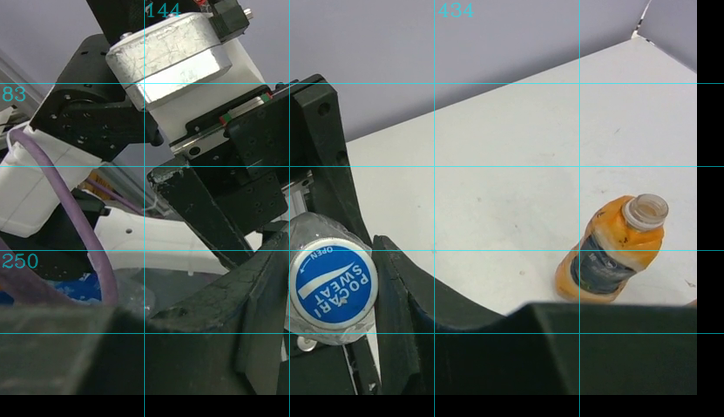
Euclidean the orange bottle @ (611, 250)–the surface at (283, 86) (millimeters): 354
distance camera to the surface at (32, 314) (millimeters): 33
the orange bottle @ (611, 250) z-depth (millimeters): 373
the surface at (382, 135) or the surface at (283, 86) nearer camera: surface at (283, 86)
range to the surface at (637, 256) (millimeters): 363
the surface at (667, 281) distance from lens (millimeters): 501
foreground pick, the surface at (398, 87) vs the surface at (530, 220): surface at (530, 220)
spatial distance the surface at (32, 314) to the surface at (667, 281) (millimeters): 654
